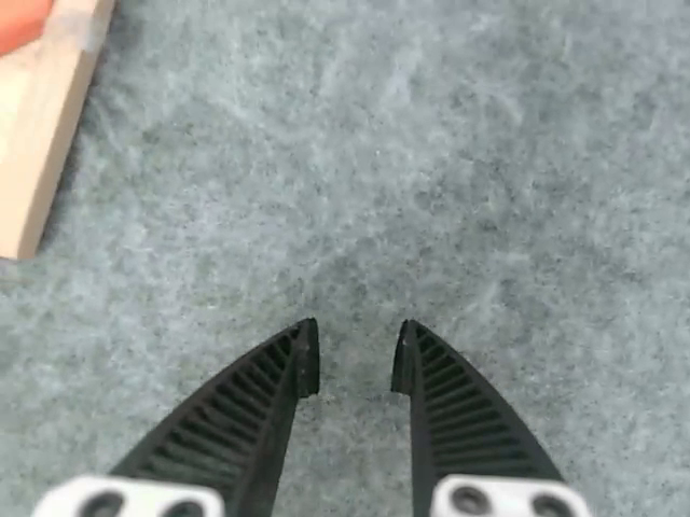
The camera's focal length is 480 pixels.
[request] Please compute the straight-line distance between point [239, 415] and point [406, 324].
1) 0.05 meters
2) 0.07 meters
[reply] 1
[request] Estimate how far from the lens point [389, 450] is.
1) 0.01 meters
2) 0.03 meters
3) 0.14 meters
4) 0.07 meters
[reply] 3
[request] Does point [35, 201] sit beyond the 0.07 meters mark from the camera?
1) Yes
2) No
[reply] 1
